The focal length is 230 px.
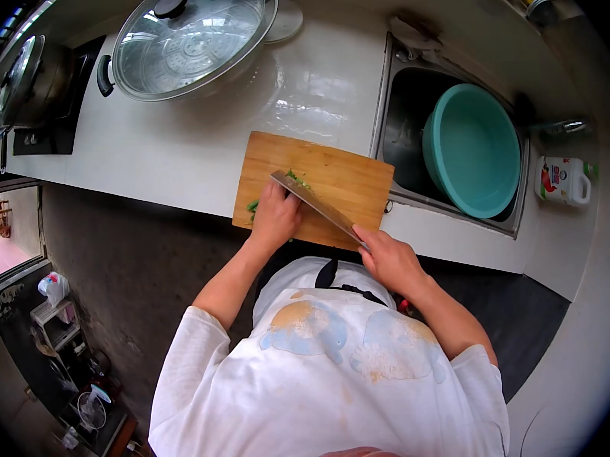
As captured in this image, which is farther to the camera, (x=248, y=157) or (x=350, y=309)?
(x=248, y=157)

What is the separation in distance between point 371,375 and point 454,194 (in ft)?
1.580

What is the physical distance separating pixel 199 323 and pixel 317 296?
0.175m

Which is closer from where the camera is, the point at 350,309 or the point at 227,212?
the point at 350,309

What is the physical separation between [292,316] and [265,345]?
52 mm

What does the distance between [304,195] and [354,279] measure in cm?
17.9

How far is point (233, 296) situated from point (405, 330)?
277 millimetres

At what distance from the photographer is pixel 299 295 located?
1.072 ft

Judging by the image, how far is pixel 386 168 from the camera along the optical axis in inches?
18.29

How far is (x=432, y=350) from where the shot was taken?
0.225m

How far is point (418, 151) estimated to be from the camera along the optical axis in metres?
0.668

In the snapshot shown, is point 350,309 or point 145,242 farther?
point 145,242

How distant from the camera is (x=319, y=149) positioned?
0.448 metres

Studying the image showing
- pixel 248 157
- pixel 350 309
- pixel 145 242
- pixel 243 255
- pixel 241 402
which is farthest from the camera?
pixel 145 242

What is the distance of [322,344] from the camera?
0.760 feet

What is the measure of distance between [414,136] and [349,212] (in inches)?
16.62

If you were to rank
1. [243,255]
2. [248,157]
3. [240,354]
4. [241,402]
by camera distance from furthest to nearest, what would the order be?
[248,157] > [243,255] > [240,354] > [241,402]

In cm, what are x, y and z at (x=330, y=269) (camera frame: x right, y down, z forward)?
(4.4, 7.0, 39.3)

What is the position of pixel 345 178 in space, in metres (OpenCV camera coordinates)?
(0.083, -0.101, 0.464)

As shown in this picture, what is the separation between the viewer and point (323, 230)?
1.568 ft

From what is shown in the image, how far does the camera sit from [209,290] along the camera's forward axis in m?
0.369

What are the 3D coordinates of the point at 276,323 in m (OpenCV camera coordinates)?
(-0.033, 0.114, 0.261)

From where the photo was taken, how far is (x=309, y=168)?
1.480 feet
